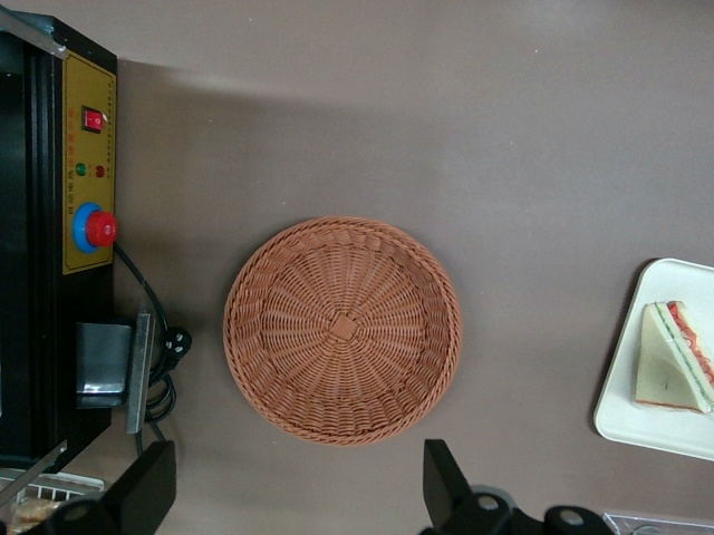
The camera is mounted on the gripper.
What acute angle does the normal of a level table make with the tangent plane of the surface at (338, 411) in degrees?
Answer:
51°
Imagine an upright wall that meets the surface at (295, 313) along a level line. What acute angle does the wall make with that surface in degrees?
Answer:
88°
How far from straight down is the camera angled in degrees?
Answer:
8°
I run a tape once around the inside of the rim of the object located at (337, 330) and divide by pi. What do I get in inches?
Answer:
10.7 inches
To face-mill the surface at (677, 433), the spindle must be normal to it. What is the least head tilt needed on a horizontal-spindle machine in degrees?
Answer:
89°
